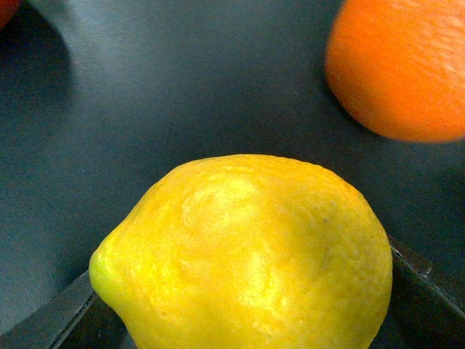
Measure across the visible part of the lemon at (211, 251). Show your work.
True size: about 7.4 cm
Endpoints: (96, 251), (389, 251)
Size in pixels = 389 - 96 = 293 px
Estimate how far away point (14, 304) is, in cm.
10.4
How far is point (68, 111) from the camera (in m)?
0.130
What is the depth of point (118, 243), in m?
0.069
